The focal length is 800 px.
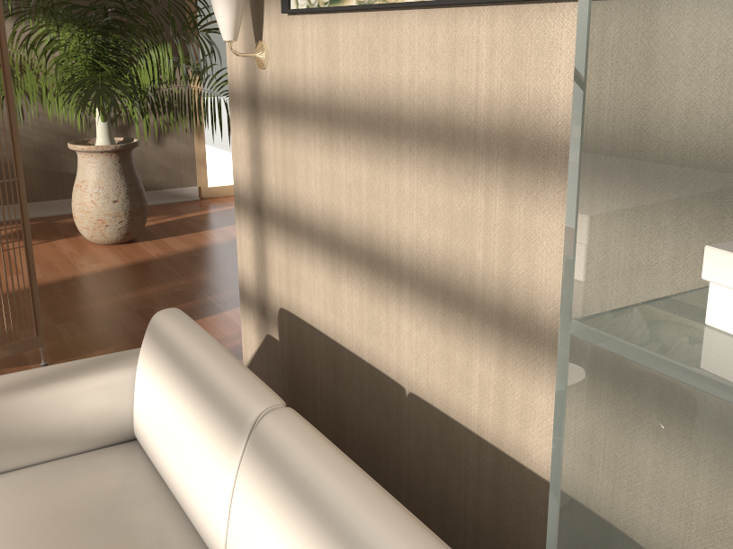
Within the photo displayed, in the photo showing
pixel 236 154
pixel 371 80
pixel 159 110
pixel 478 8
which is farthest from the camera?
pixel 159 110

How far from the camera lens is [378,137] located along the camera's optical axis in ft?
6.03

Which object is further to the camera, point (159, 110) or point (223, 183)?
point (223, 183)

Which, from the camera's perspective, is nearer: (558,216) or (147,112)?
(558,216)

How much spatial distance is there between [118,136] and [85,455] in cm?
524

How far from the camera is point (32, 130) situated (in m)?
6.56

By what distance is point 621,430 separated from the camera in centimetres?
52

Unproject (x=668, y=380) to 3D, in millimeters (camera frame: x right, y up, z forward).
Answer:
(204, -72, 533)

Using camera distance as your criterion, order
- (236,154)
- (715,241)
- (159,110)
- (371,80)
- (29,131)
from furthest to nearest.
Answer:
(29,131), (159,110), (236,154), (371,80), (715,241)

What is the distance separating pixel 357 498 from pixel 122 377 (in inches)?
43.5

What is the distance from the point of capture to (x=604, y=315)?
1.55 ft

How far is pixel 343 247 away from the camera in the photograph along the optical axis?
2.07 meters

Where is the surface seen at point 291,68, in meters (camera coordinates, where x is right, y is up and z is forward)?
(-0.20, 0.56, 2.18)

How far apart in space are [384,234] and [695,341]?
1.46 metres

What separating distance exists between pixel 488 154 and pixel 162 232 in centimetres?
500

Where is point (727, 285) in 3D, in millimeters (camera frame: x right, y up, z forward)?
(200, -6, 434)

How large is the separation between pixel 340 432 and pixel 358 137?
0.85 meters

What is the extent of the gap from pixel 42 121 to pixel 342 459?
6000mm

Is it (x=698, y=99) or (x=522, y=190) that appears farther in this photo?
(x=522, y=190)

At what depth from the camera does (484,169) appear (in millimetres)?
1517

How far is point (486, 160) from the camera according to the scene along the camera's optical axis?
1.51m

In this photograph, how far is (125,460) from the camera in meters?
2.09

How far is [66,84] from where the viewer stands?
5.57 metres
